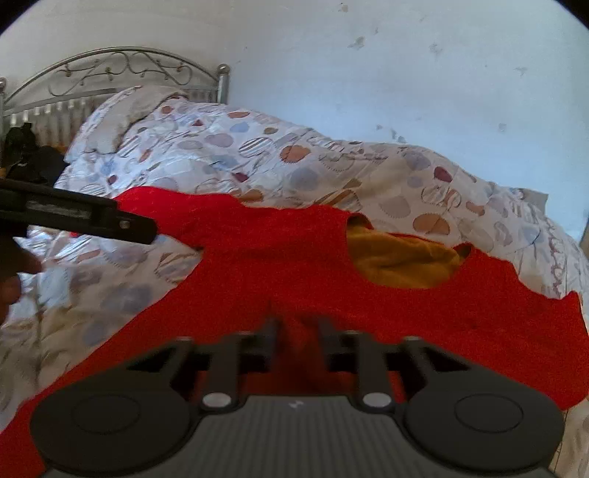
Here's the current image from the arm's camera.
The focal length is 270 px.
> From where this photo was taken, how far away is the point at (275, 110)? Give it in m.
1.504 meters
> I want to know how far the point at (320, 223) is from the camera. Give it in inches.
12.6 inches
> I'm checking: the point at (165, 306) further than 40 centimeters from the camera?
no
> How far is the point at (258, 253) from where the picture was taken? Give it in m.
0.298 meters
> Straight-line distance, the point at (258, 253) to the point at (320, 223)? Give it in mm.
81 millimeters
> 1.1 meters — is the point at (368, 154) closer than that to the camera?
yes
